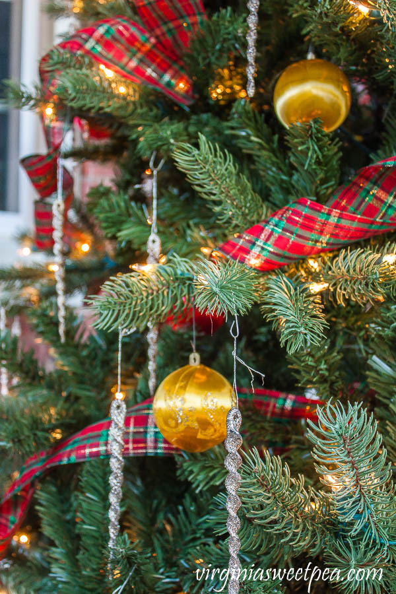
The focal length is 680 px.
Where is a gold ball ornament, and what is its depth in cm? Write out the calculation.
Pixel: (193, 406)
Edge pixels: (189, 451), (197, 353)
Span in pixels = sqrt((197 - 189)^2 + (451 - 353)^2) = 98 px
True span ≈ 7.0 cm
Distance from the camera = focal length * true span / span in pixels = 680 * 7.0 / 98 = 48.6 cm
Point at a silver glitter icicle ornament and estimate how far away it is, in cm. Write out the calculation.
Pixel: (153, 260)
Edge pixels: (151, 395), (155, 153)
Span in pixels = sqrt((155 - 151)^2 + (395 - 153)^2) = 242 px
True span ≈ 19.7 cm
Distance from the camera = focal length * true span / span in pixels = 680 * 19.7 / 242 = 55.4 cm
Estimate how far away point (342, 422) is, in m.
0.399
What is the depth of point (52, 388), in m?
0.664
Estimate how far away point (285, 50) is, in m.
0.590
